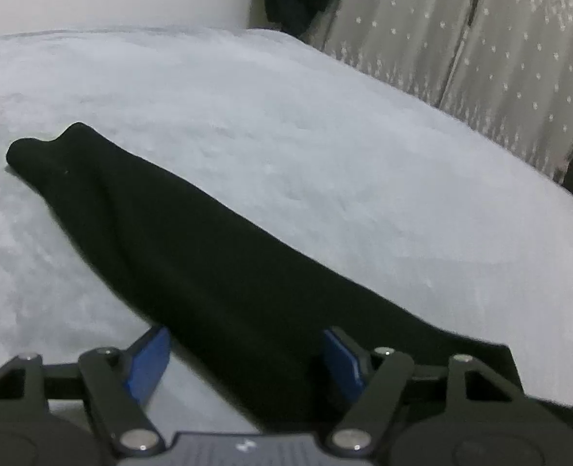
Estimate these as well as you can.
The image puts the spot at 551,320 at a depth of 0.29 m.
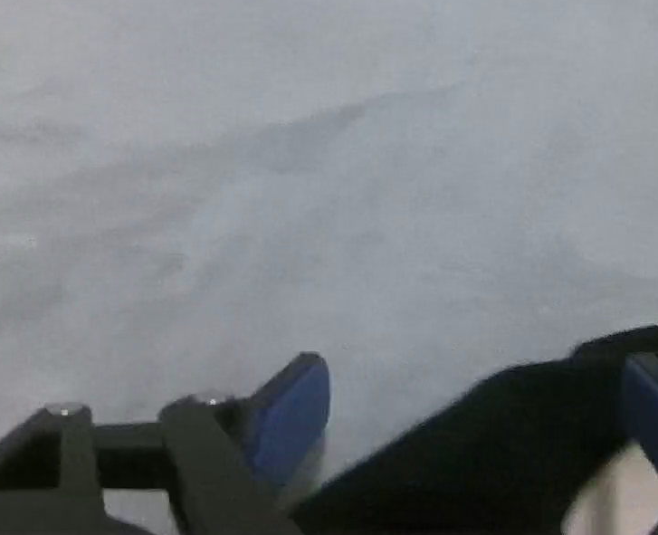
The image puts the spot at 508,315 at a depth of 0.21 m.
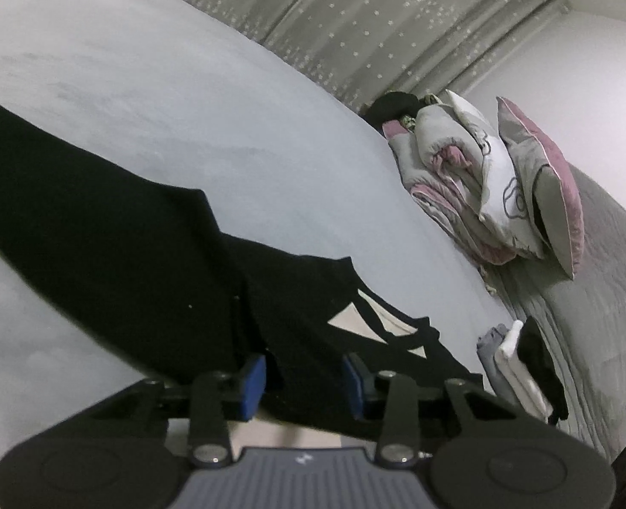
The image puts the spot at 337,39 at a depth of 1.79 m.
